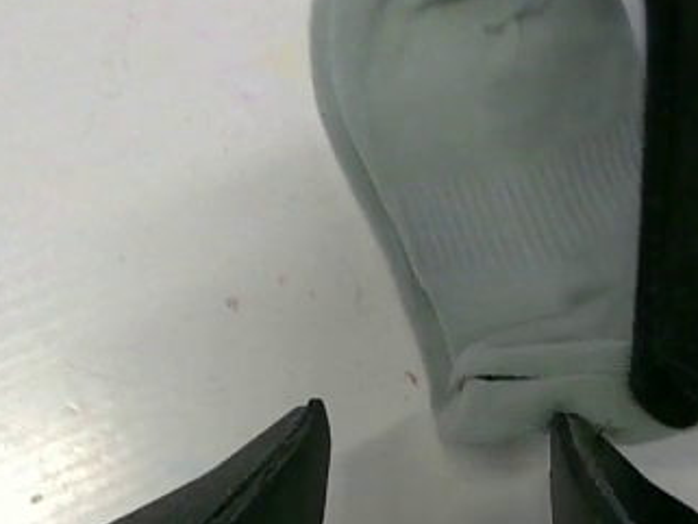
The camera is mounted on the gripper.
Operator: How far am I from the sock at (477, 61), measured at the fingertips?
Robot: 10.6 cm
